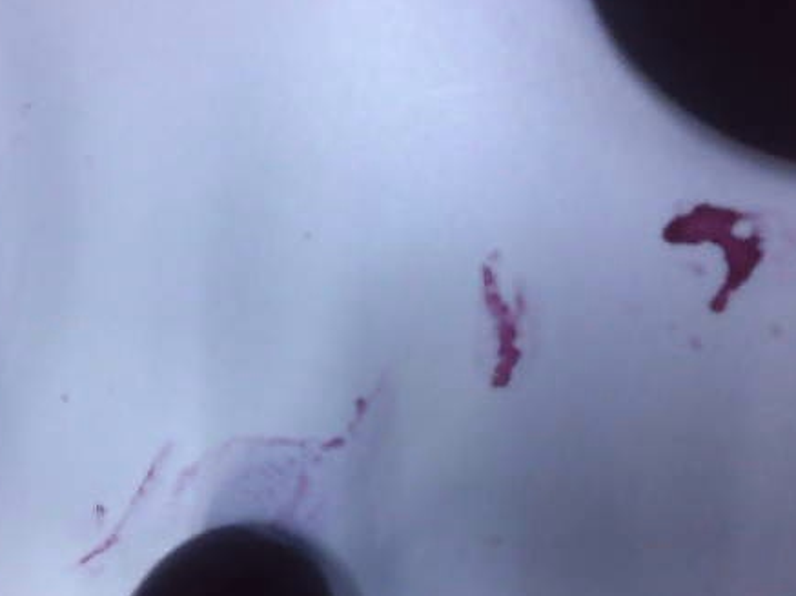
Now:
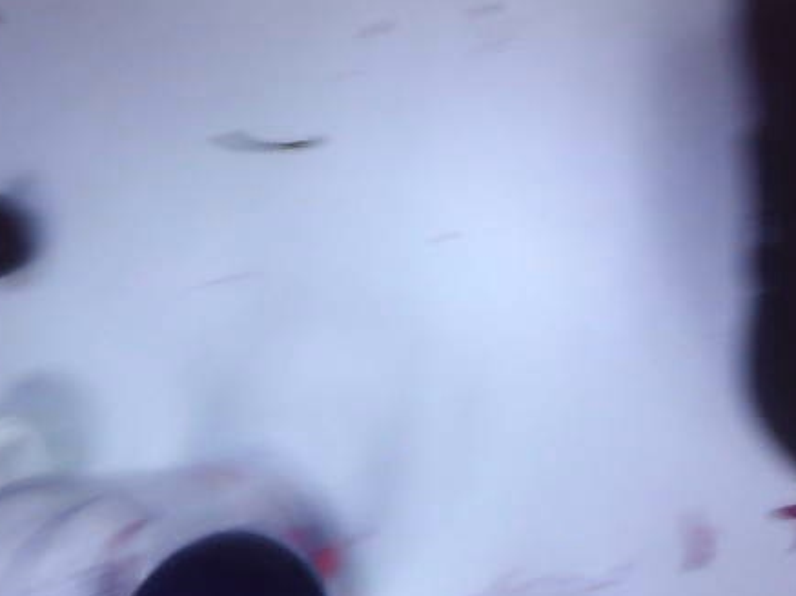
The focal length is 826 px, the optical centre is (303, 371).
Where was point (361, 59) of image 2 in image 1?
out of view
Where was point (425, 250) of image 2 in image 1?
out of view
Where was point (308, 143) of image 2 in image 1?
out of view
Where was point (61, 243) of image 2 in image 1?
out of view
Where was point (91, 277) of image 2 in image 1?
out of view
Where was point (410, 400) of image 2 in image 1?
out of view
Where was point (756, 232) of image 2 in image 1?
out of view
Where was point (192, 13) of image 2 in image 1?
out of view
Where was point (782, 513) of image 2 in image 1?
[673, 233]
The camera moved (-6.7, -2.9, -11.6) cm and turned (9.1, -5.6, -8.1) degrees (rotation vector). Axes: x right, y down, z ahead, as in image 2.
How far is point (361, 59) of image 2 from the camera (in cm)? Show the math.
In image 1: out of view, so can't triangulate
Estimated depth: about 25.4 cm
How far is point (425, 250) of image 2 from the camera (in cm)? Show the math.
In image 1: out of view, so can't triangulate
Estimated depth: about 24.5 cm
